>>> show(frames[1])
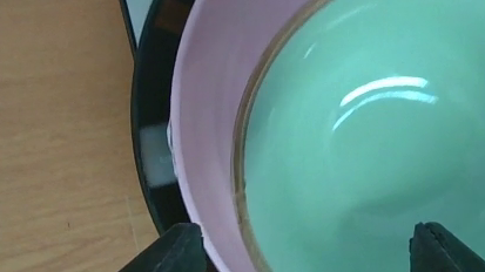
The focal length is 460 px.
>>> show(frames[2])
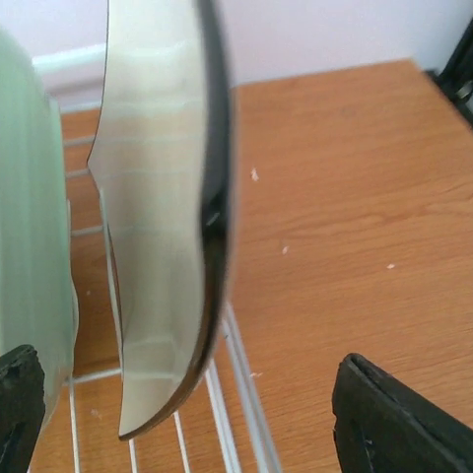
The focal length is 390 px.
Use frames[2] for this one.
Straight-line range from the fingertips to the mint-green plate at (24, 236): 63 millimeters.
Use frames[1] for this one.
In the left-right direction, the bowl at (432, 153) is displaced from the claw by 55 millimeters to the right.
